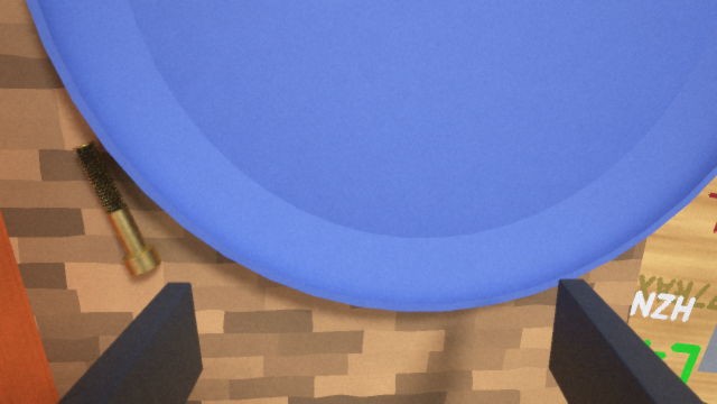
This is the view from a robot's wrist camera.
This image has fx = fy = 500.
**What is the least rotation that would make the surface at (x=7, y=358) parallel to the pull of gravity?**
0 degrees

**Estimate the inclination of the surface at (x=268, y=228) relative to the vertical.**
61 degrees

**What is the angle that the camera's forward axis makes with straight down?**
18 degrees

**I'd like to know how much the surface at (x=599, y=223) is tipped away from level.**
33 degrees

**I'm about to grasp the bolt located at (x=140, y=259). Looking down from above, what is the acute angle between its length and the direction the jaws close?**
73 degrees

